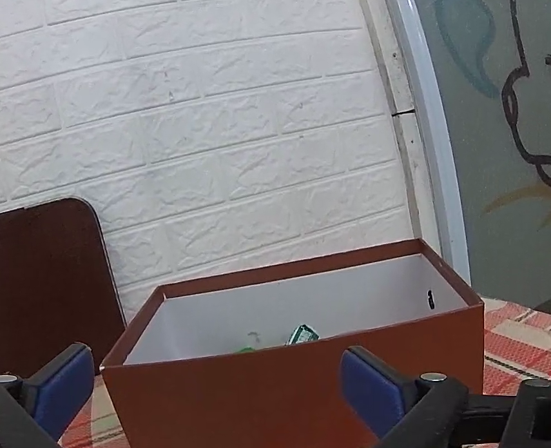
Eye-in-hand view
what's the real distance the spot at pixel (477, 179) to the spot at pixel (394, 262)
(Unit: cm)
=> around 41.0 cm
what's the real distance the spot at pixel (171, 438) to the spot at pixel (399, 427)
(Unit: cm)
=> around 30.6 cm
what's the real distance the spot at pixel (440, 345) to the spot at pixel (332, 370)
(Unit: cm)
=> around 7.7 cm
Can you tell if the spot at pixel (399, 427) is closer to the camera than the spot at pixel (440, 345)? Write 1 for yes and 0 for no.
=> 1
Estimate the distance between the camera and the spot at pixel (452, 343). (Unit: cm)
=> around 30.9 cm
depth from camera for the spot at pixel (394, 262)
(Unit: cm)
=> around 48.0 cm
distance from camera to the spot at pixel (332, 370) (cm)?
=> around 31.3 cm
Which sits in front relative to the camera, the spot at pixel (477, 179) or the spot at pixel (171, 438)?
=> the spot at pixel (171, 438)
